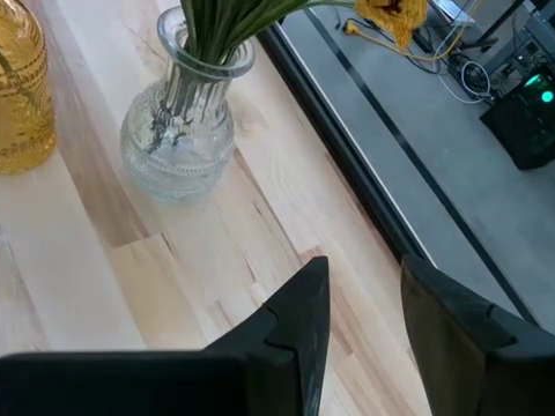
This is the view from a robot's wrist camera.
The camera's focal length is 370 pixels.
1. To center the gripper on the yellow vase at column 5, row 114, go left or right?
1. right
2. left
2
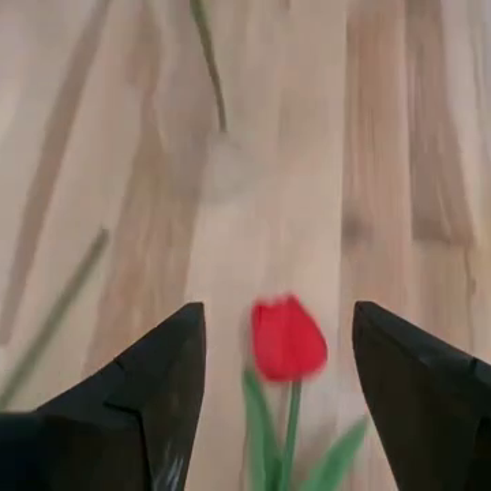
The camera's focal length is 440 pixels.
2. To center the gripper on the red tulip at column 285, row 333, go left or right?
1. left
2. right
2
